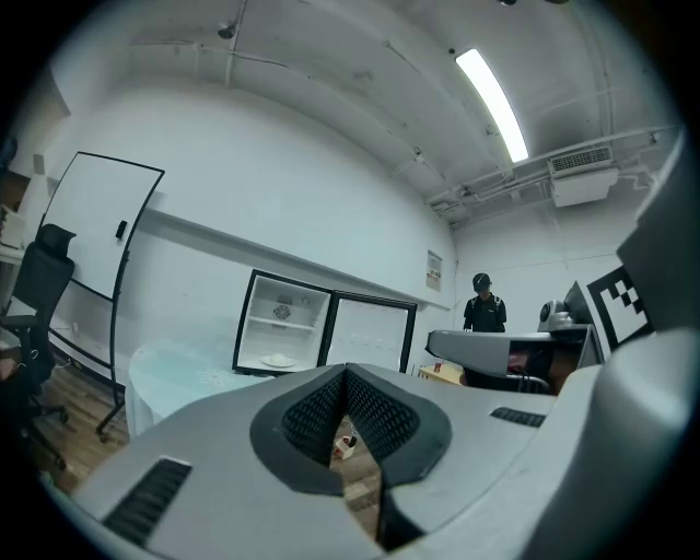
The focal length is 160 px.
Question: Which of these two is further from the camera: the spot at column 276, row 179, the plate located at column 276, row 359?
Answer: spot at column 276, row 179

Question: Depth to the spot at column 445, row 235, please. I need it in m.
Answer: 2.66

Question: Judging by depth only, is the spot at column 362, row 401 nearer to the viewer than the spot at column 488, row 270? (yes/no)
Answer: Yes.

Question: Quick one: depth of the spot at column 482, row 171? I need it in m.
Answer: 1.67

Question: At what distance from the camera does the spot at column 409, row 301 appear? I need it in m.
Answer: 2.08

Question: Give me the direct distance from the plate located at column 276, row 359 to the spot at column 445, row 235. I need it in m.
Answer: 3.06

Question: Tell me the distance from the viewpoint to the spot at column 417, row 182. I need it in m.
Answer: 2.11

